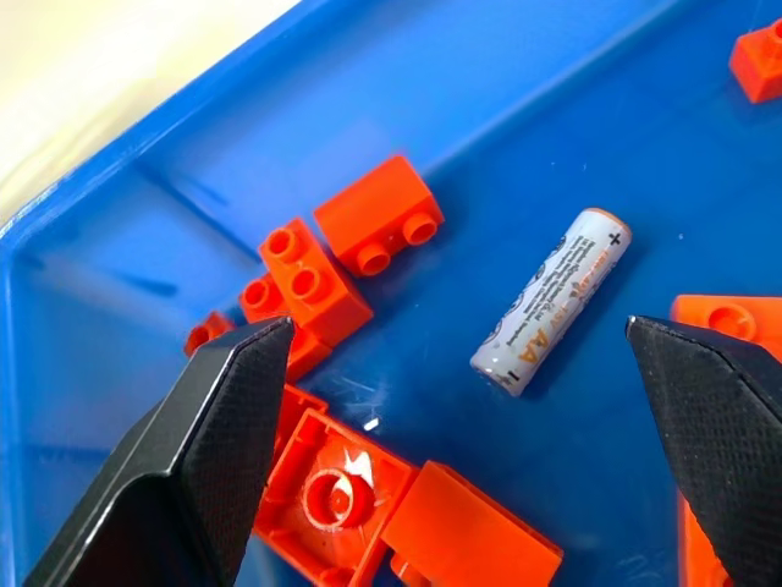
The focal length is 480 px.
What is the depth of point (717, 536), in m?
0.074
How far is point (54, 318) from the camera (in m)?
0.123
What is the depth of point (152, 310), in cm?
14.9
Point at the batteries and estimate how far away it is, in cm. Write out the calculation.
Pixel: (552, 300)
Endpoints: (493, 379), (614, 215)
Span in pixels = √((614 - 493)² + (379 - 215)²) = 204 px
Real span ≈ 5.6 cm
Depth = focal length × real span / span in pixels = 480 × 5.6 / 204 = 13.2 cm
